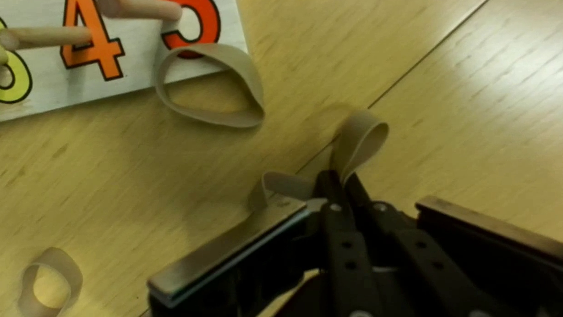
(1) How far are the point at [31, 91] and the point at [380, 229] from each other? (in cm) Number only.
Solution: 16.2
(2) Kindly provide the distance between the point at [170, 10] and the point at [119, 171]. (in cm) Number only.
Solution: 9.2
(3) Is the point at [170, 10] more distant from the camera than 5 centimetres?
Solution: yep
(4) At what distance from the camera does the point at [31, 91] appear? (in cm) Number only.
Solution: 15.3
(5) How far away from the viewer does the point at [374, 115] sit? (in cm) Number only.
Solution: 15.4
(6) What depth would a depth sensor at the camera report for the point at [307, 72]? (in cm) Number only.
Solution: 15.4
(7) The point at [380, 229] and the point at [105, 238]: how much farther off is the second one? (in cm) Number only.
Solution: 8.1
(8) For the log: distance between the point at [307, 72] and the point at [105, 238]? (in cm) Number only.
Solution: 14.6
